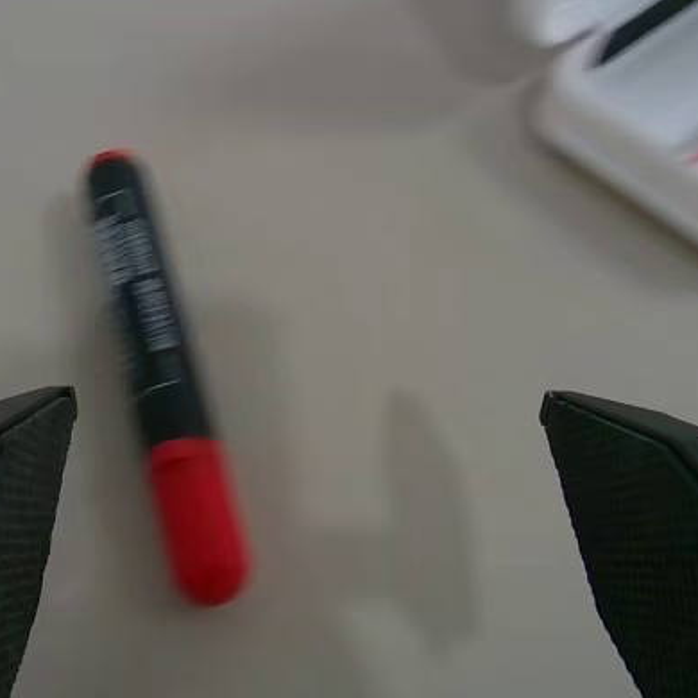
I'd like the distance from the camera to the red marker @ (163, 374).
0.158 m.
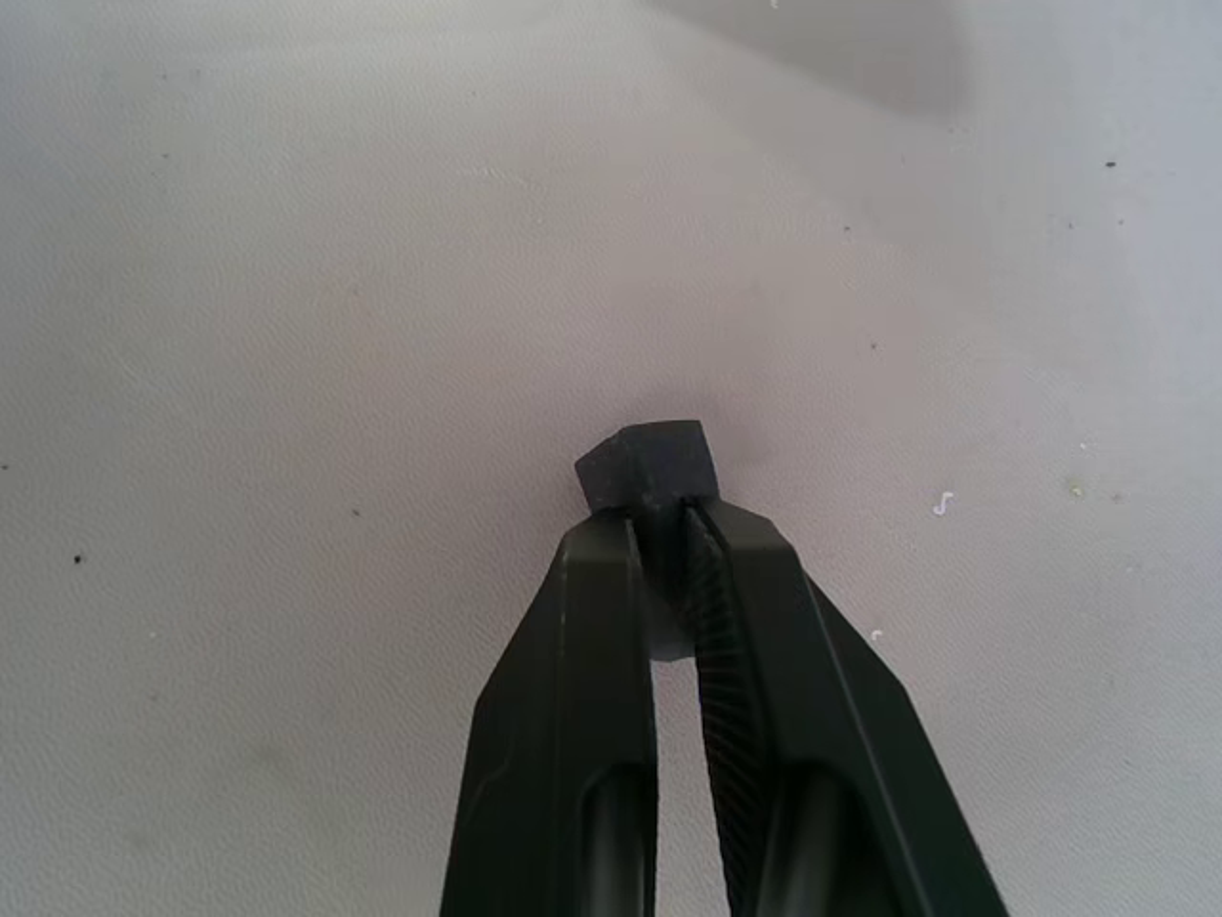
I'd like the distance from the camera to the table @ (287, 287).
0.108 m.
